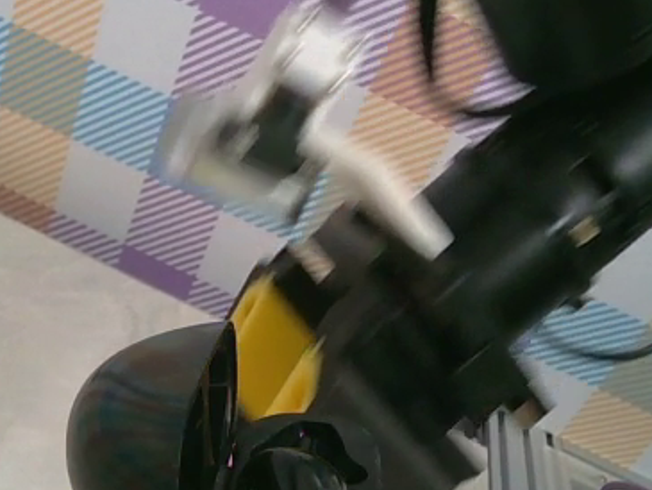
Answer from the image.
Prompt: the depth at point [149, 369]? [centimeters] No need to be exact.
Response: 8 cm.

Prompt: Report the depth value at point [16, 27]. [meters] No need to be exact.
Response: 0.70 m.

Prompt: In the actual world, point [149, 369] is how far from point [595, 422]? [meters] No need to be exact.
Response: 0.78 m.

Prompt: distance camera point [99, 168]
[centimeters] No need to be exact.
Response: 75 cm.

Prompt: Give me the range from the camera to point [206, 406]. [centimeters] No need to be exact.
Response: 8 cm.

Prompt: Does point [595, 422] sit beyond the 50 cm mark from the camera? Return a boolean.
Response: True

